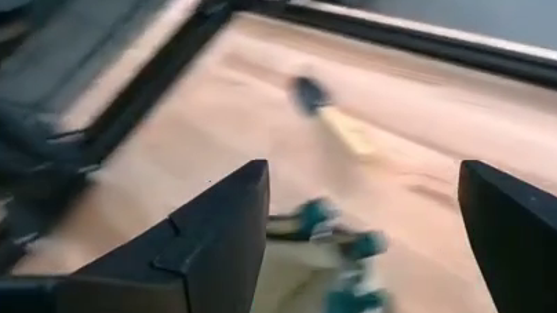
claw tip to the wooden handle at [341, 124] distance: 34.6 centimeters
